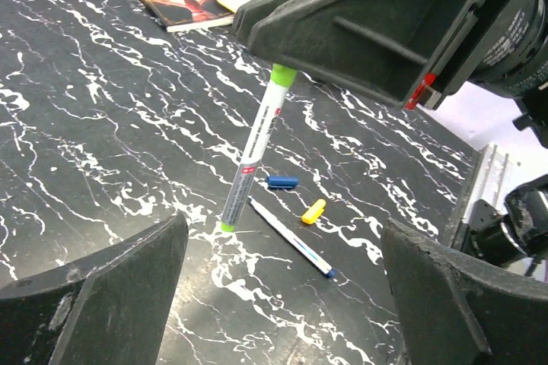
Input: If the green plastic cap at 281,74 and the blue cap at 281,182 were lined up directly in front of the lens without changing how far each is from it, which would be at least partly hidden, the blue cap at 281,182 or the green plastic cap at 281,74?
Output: The blue cap.
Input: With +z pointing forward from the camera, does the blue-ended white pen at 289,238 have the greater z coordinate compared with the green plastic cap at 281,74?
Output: Yes.
